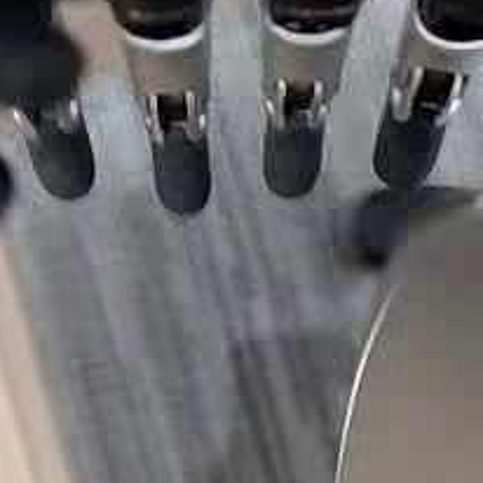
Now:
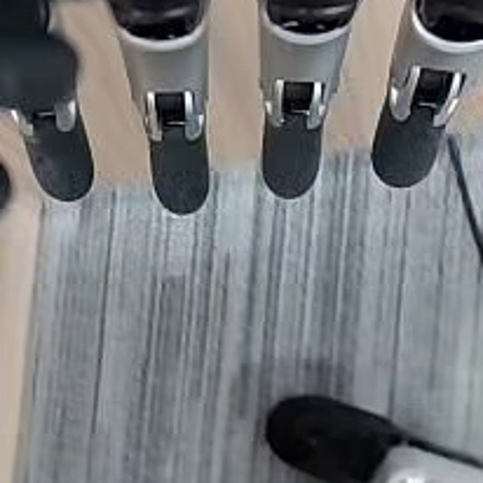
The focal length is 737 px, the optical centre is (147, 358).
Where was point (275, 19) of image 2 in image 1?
on the gripper
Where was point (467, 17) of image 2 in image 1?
on the gripper
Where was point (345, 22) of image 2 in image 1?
on the gripper
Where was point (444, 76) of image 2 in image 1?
on the gripper
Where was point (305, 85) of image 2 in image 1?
on the gripper
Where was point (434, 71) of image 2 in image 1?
on the gripper
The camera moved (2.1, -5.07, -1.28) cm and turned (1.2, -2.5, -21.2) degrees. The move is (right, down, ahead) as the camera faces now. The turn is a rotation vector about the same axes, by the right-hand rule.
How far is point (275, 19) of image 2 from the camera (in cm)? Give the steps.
Same point in image 1: it moves with the camera, so can't triangulate
Depth by eye ≈ 13.3 cm
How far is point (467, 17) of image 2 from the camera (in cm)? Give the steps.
Same point in image 1: it moves with the camera, so can't triangulate
Depth by eye ≈ 11.6 cm
